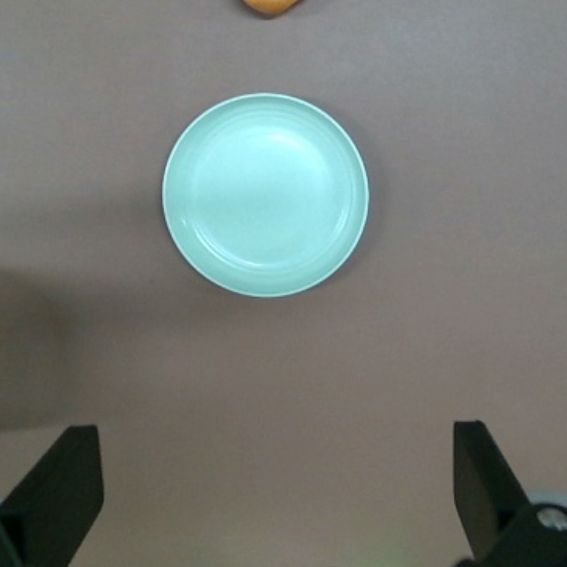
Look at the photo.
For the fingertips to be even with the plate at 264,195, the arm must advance 44.3 centimeters.
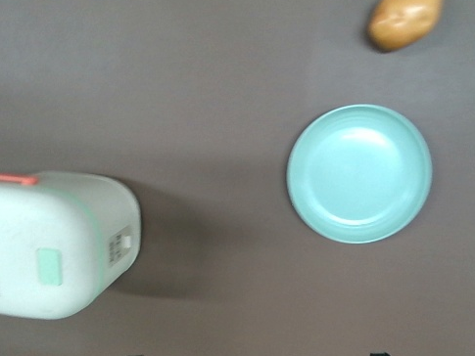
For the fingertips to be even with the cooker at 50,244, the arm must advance 26.8 centimeters.
